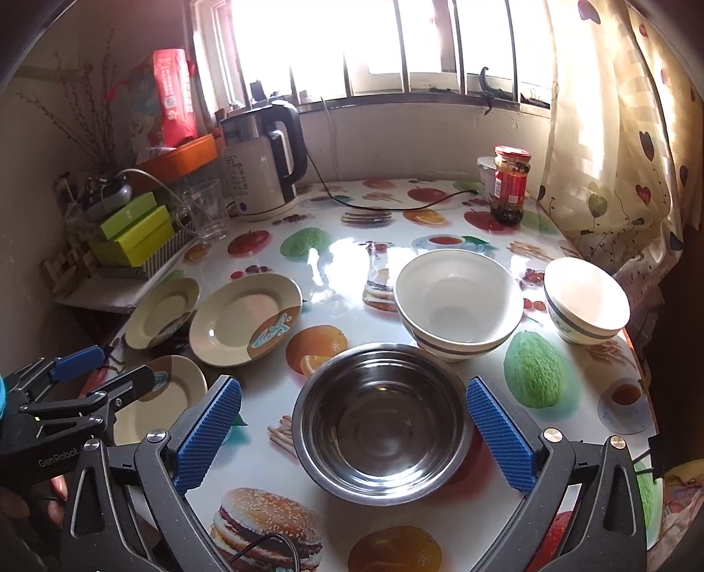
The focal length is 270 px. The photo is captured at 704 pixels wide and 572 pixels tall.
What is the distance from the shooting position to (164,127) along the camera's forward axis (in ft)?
1.507

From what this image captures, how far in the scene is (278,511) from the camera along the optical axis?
0.513 ft

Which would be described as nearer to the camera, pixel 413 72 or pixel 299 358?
pixel 299 358

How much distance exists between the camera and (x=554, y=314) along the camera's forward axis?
8.19 inches

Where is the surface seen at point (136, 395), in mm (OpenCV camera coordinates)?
(-134, 60, 120)

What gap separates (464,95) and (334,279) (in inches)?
22.03

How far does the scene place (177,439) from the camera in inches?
2.51

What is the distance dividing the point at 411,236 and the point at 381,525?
38.5 cm

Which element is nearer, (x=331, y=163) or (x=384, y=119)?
(x=384, y=119)

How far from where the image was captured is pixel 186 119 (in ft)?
1.664

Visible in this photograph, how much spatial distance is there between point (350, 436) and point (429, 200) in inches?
18.66

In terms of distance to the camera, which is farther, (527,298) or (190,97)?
(190,97)

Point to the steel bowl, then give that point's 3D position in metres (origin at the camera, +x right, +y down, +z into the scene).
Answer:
(381, 423), at (0.024, 0.102, 0.207)

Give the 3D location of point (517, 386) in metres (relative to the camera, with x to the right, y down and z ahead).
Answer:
(0.153, 0.081, 0.207)

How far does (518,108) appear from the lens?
44.6 cm

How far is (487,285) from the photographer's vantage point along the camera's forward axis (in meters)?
0.228

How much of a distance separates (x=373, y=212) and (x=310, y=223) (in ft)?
0.398

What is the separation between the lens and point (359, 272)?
36.1cm
